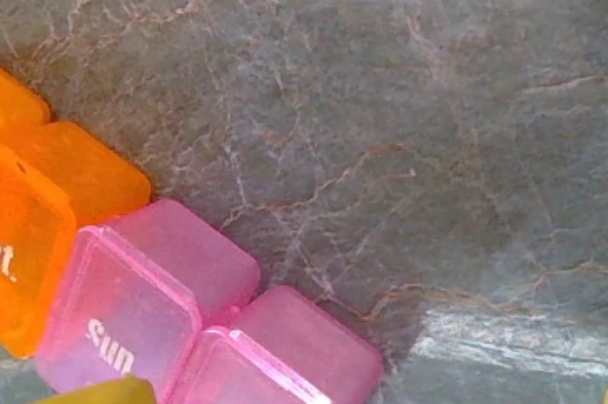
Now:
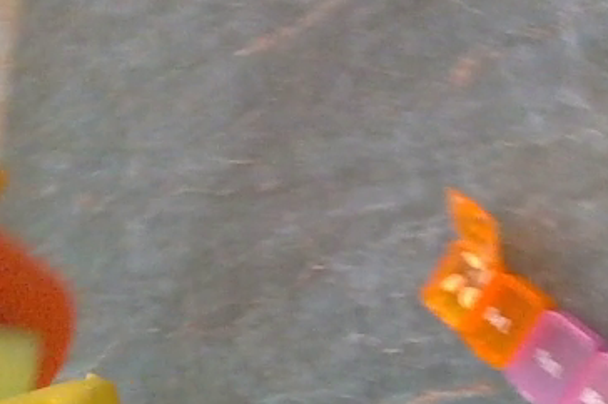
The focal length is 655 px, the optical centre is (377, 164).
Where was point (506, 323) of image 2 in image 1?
[12, 257]
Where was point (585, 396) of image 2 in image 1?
out of view
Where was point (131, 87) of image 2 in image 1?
out of view
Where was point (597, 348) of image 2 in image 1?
[208, 312]
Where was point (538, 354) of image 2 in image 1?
[87, 329]
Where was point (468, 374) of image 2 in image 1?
hidden
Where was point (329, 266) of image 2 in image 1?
out of view
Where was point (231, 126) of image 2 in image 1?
out of view
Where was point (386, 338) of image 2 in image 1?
out of view
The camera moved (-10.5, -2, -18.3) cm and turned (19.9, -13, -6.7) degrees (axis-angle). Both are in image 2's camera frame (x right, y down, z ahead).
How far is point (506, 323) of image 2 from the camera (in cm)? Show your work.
Same point in image 1: (12, 257)
Lens distortion: small
Without the rotation = (12, 257) rotated by (-19.9, 13, 6.7) degrees = (141, 452)
Disparity in x = 141 - 506 = -365 px
Pixels from centre = 141 - 377 = -236 px
Depth = (focal length * move right - pixels from centre * move ahead) / disparity = (655 * (-10.5) - (-236) * (-18.3)) / (-365) = (-6877.5 - 4318.8) / (-365) = -11196.3 / (-365) = 30.7 cm
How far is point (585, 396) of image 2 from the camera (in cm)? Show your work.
Same point in image 1: out of view, so can't triangulate
Depth by eye ~ 28.0 cm
